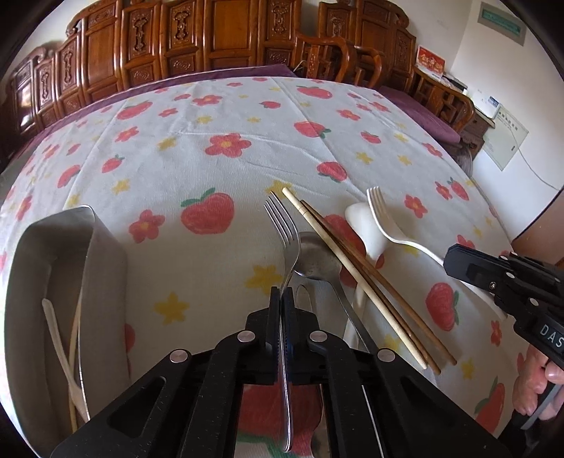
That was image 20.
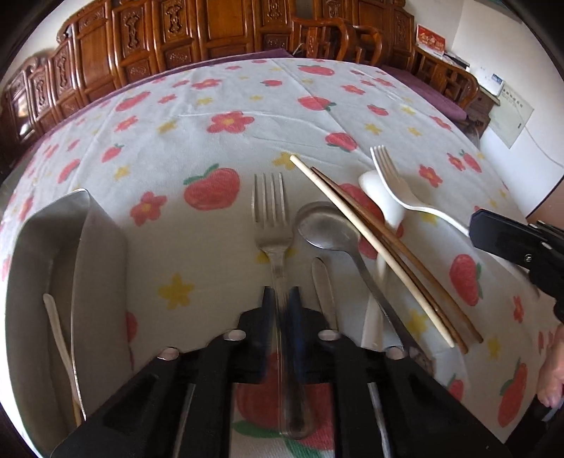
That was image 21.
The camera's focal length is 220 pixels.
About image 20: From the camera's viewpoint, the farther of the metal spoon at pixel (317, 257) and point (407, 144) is point (407, 144).
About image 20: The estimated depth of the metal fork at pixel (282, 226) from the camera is 7.3 inches.
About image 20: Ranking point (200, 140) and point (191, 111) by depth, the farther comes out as point (191, 111).
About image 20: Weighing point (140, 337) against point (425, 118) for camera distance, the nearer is point (140, 337).
